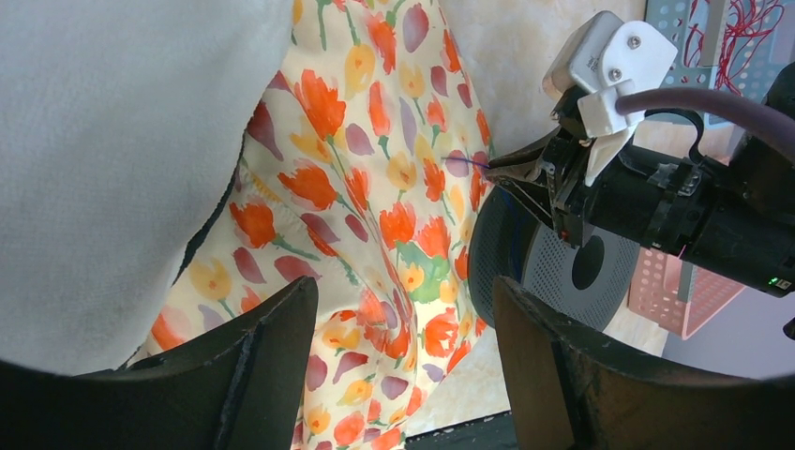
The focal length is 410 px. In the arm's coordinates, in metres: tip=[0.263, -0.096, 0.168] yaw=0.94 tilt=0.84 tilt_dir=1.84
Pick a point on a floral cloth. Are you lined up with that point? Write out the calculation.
Floral cloth: pixel (352, 208)
Spot straight below the gripper: (319, 232)
Gap right in the picture: about 0.024 m
Gap up in the picture: about 0.009 m
Picture right, in the arm's axes = (cos(yaw), sin(yaw)) = (cos(0.94), sin(0.94)) = (0.590, 0.808)
Picture up, in the arm's axes = (-sin(yaw), cos(yaw)) = (-0.808, 0.590)
Move = gap right * picture right + gap up * picture up = 0.024 * (0.590, 0.808) + 0.009 * (-0.808, 0.590) = (0.007, 0.025) m
Target = tip + move = (0.263, -0.096) + (0.007, 0.025) = (0.270, -0.071) m
Distance to move = sqrt(0.007^2 + 0.025^2) = 0.026 m
Lined up (within 0.02 m)? 0.026 >= 0.02, so no
